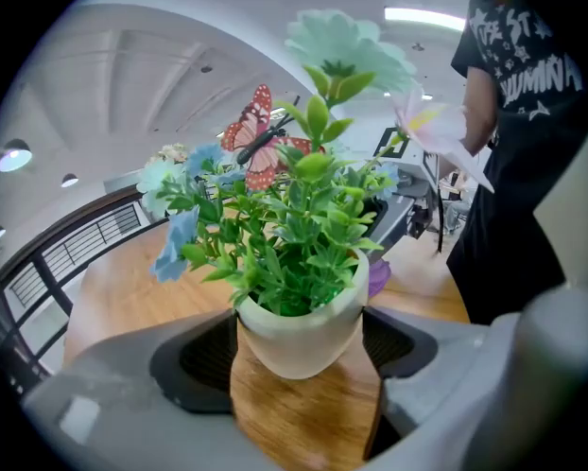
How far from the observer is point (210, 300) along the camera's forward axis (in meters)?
0.17

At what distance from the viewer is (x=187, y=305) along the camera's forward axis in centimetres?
16.2

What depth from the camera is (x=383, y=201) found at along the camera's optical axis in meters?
0.16

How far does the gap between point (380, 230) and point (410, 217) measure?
50mm

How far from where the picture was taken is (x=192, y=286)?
19.7 cm

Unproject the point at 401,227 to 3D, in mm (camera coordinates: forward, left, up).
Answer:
(140, -122, 9)

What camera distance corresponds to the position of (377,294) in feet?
0.54

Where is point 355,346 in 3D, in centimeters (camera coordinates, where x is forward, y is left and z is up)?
(11.1, -6.0, -10.8)

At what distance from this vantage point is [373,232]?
0.489 feet

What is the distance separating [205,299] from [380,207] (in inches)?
10.43

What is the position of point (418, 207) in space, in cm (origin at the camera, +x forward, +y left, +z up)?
(14.4, -15.6, 3.6)

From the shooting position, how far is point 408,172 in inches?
5.25

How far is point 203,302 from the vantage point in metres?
0.17

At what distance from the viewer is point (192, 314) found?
150 mm

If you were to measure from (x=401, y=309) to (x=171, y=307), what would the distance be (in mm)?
308
